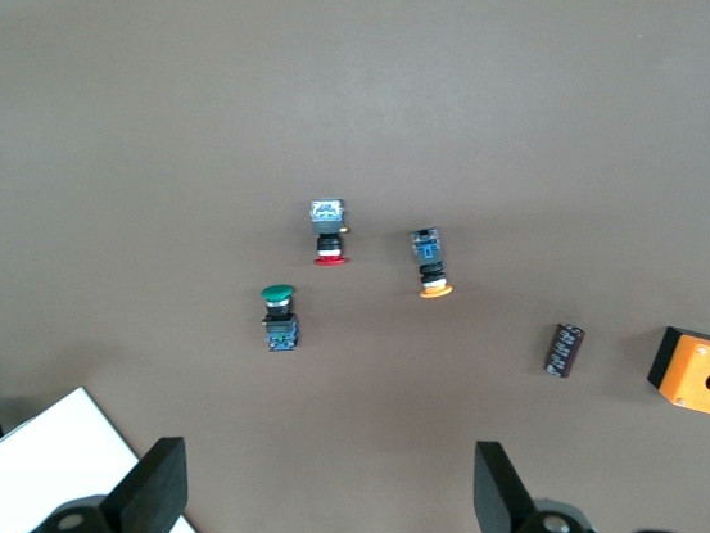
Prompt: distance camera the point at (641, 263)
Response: about 0.590m

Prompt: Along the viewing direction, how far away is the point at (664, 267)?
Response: about 0.589m

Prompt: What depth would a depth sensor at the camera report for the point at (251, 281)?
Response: about 0.637m

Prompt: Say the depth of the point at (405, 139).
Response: about 0.582m

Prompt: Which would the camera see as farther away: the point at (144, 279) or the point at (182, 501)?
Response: the point at (144, 279)

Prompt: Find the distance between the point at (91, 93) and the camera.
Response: about 0.601m

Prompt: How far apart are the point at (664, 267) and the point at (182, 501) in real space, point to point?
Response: about 0.616m

